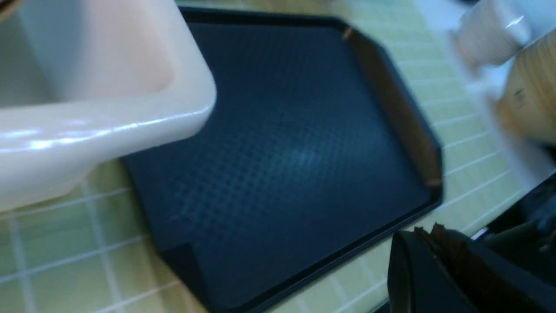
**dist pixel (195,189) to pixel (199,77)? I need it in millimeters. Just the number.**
151

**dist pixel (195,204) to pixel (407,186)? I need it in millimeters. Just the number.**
305

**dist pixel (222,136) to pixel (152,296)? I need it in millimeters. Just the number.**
161

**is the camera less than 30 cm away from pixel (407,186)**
No

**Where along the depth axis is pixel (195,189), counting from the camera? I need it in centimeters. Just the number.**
33.4

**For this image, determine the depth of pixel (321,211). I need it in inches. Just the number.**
16.0

